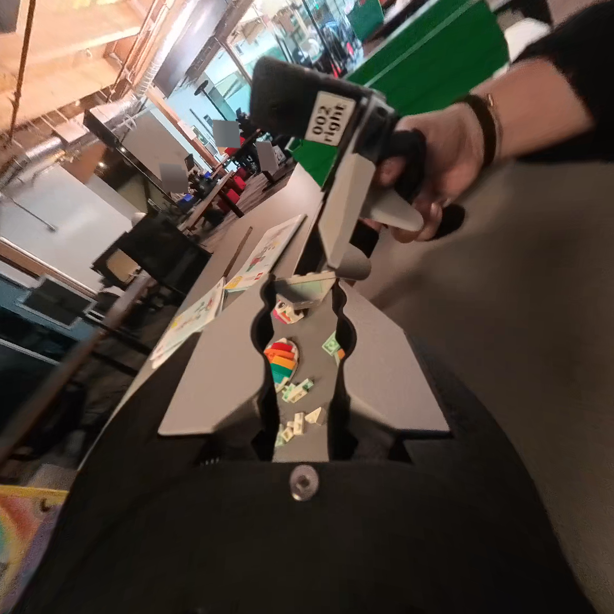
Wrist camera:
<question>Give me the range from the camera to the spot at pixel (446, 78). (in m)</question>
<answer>0.318 metres</answer>
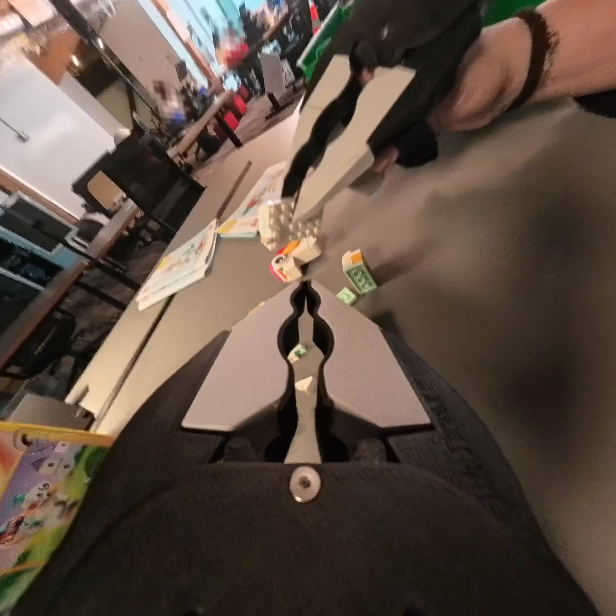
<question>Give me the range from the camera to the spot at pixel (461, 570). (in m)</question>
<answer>0.040 metres</answer>
